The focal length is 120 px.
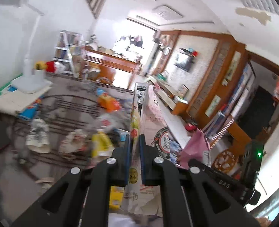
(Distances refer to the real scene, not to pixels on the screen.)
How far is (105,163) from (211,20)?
125.95 inches

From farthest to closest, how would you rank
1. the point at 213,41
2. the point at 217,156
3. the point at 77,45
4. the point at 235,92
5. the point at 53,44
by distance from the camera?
the point at 213,41 > the point at 235,92 > the point at 77,45 > the point at 53,44 > the point at 217,156

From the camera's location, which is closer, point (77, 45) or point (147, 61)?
point (77, 45)

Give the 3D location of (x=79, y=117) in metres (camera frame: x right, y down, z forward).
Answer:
(-0.222, 0.016, 0.395)

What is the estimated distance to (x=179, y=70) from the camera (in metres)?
3.30

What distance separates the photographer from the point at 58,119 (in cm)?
33.5

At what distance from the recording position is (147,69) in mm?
5042

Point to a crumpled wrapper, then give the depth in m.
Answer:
(73, 143), 0.236 m

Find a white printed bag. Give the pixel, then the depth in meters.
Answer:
[38,135], 0.213 meters

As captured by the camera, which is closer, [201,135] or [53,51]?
[201,135]

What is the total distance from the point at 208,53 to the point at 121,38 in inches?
139.87

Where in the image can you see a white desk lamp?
(30,70)

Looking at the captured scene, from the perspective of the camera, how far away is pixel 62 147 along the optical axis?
22.1cm

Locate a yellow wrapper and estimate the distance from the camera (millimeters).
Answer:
(100, 143), 257 millimeters

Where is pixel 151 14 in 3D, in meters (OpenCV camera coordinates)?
(0.449, -3.336, 2.891)

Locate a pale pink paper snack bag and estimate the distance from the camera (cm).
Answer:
[151, 122], 13.7 cm

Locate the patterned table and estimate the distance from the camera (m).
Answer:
(64, 103), 0.418 m

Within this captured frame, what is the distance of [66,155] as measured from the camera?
23.6 cm

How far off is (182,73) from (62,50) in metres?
3.17

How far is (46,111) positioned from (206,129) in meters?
2.47

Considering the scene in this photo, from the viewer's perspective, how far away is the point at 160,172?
0.236 ft

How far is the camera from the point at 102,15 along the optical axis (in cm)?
236.6

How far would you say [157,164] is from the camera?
0.247 ft
